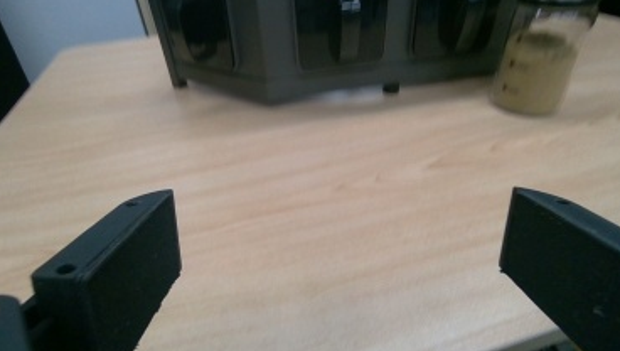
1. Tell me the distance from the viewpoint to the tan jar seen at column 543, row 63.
31.2 centimetres
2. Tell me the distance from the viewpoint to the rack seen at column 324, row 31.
34.1 centimetres
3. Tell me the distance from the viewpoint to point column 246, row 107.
36.7 centimetres
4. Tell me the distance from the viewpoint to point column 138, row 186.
26.8 centimetres
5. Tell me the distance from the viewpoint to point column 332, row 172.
27.1 centimetres
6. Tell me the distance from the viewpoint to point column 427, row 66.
39.4 centimetres
